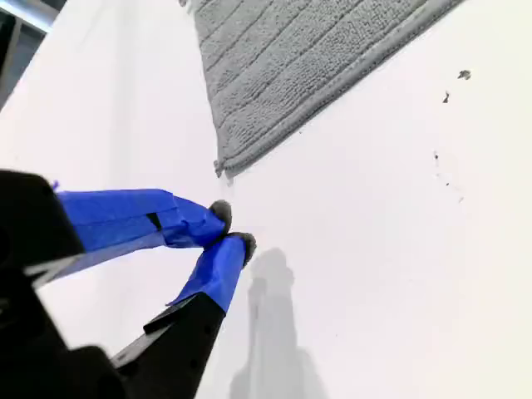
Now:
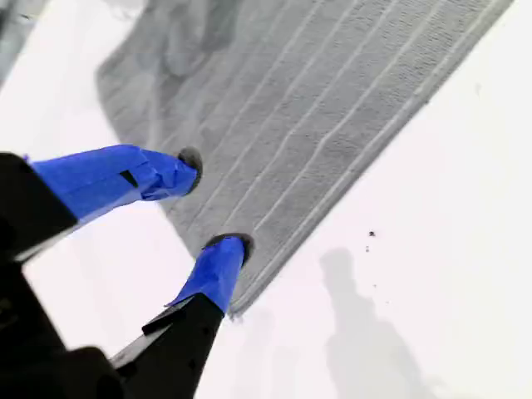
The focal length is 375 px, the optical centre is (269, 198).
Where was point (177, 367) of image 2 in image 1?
on the gripper
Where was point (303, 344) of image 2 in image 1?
[307, 240]
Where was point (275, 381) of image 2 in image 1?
[254, 279]
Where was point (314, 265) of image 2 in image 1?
[362, 133]
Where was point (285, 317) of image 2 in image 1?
[295, 200]
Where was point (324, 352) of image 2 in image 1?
[331, 257]
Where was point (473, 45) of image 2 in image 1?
out of view
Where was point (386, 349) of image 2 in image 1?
[432, 274]
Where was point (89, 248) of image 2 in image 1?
[121, 92]
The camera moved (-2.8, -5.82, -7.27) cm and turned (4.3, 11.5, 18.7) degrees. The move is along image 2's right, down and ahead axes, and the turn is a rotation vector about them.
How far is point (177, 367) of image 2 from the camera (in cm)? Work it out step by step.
In image 1: it moves with the camera, so can't triangulate
Depth by eye ≈ 8.1 cm
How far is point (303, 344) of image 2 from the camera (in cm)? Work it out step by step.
In image 1: (307, 240)
Lens distortion: small
Without the rotation = (307, 240) rotated by (-4.3, -11.5, -18.7) degrees = (249, 266)
Shift in y = 266 − 344 = -78 px
Pixels from centre = 266 − 198 = 68 px
Depth = (focal length × move down − pixels from centre × move ahead) ÷ shift = (375 × (-5.82) − 68 × (-7.27)) ÷ (-78) = (-2182.5 − (-494.36)) ÷ (-78) = -1688.14 ÷ (-78) = 21.6 cm
